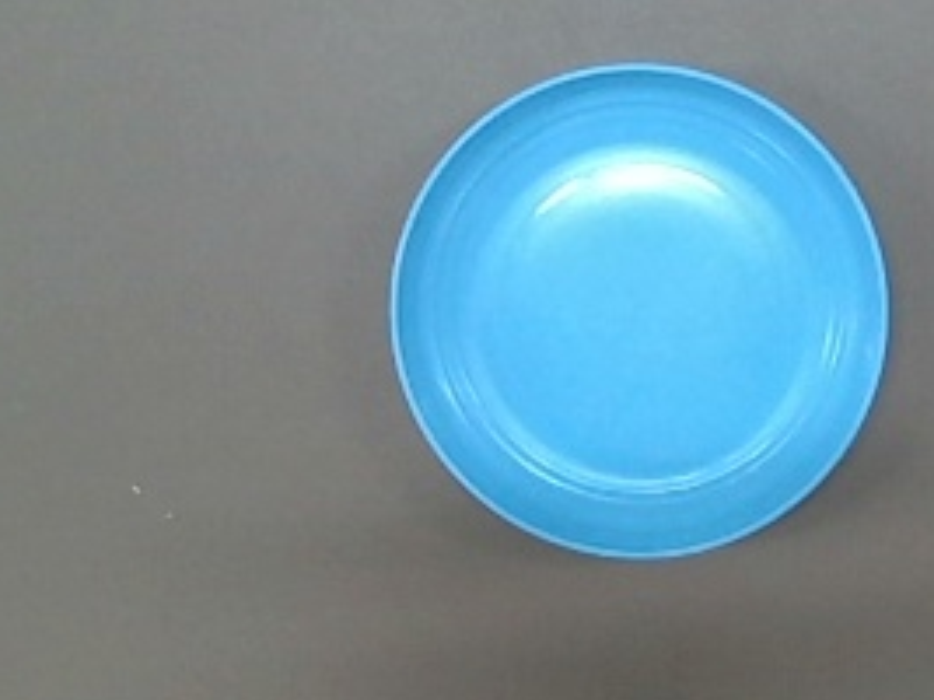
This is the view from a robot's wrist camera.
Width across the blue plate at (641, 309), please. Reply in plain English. About 7.8 in across.
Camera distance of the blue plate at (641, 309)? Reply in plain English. About 21.8 in from the camera.
